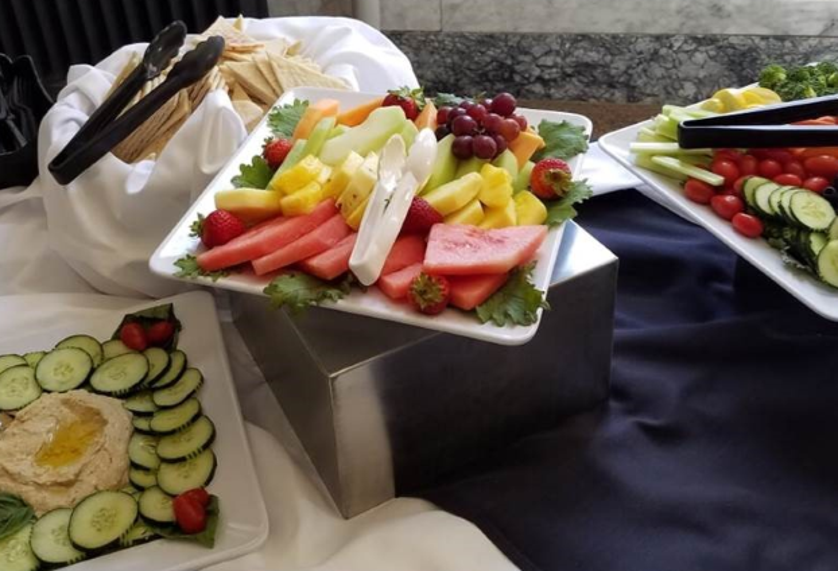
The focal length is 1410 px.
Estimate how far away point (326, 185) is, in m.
1.251
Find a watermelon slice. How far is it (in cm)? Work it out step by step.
Position in the image: (264, 239)
Opposite edges: (200, 265), (336, 208)
Span in the image = √((336 − 200)² + (265 − 208)²) = 147 px
Real span ≈ 12.6 cm
Distance from the camera = focal length × real span / span in the image = 1410 × 12.6 / 147 = 120.9 cm
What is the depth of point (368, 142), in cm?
130.7
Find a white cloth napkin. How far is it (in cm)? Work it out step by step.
Position in the image: (189, 160)
Opposite edges: (49, 239), (369, 28)
Span in the image = √((369 − 49)² + (239 − 28)²) = 383 px
Real span ≈ 39.2 cm
Distance from the camera = focal length × real span / span in the image = 1410 × 39.2 / 383 = 144.3 cm
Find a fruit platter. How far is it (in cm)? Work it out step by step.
Position in the image: (392, 209)
Opposite edges: (170, 233), (586, 197)
Span in the image = √((586 − 170)² + (233 − 197)²) = 418 px
Real span ≈ 36.2 cm
Distance from the camera = focal length × real span / span in the image = 1410 × 36.2 / 418 = 122.1 cm
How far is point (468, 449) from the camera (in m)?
1.269
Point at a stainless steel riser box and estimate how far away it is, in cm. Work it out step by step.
Position in the image: (431, 380)
Opposite edges: (286, 412), (609, 340)
Span in the image = √((609 − 286)² + (412 − 340)²) = 331 px
Real span ≈ 28.9 cm
Distance from the camera = focal length × real span / span in the image = 1410 × 28.9 / 331 = 123.1 cm
